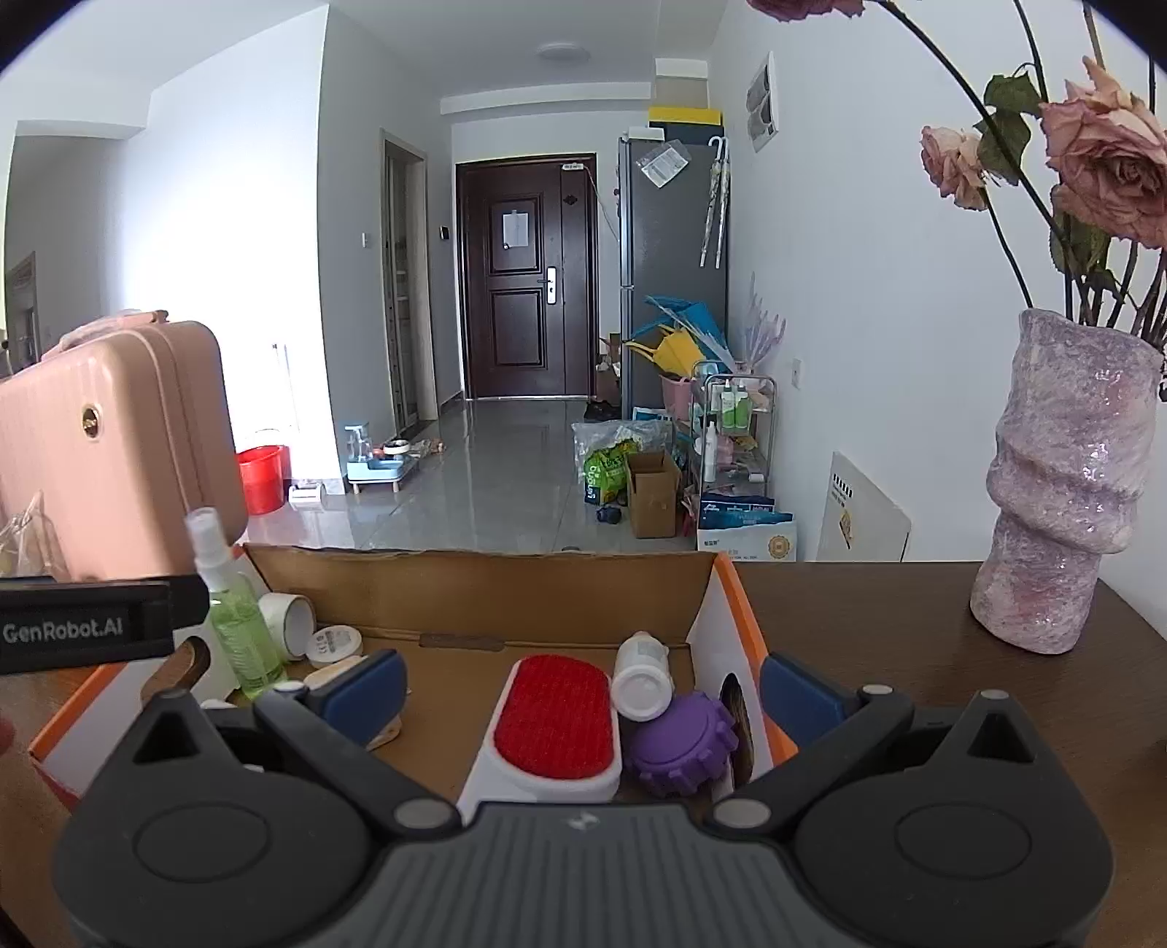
please estimate depth for the bottle at (237,620)
Give it in inches. Round it. Number only.
10

What's the minimum gripper opening that fits around the box at (654,478) (inches)? Round it. Number only.
7

distance camera the box at (654,478)
Give it in inches. Round it. Number only.
82

